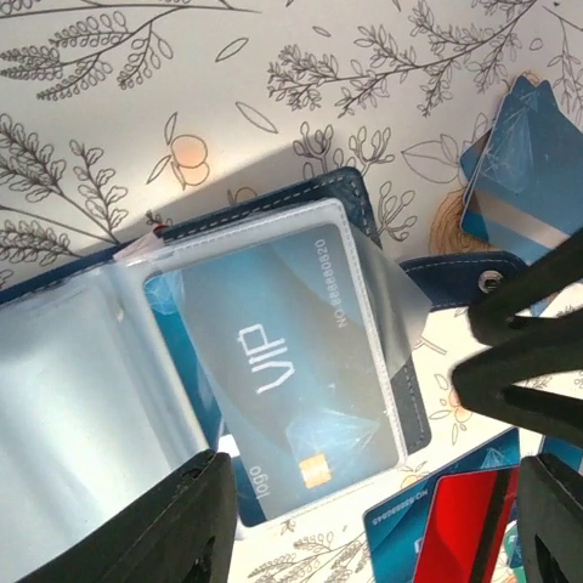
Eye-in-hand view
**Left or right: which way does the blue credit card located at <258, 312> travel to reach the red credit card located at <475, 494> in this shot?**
right

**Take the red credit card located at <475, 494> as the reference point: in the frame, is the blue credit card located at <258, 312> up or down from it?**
up

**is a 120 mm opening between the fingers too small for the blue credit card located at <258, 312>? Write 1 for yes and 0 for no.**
0

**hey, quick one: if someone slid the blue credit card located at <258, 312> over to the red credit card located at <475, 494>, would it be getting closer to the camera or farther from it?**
farther

